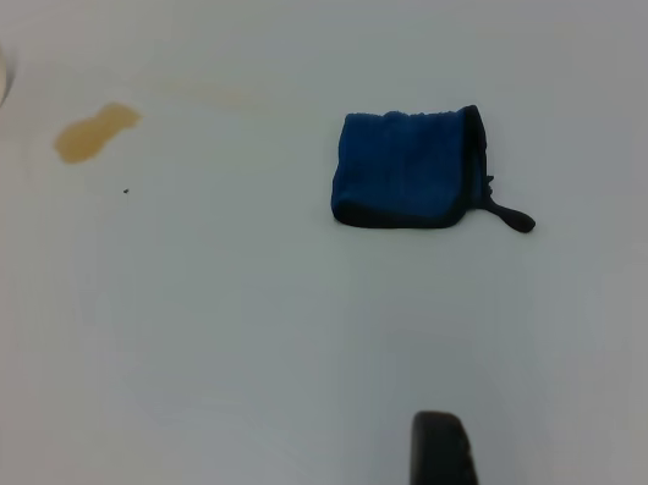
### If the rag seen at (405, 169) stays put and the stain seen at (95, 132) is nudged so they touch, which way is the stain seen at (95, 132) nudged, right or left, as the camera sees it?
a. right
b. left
a

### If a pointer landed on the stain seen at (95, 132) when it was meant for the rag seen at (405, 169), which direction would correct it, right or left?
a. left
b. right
b

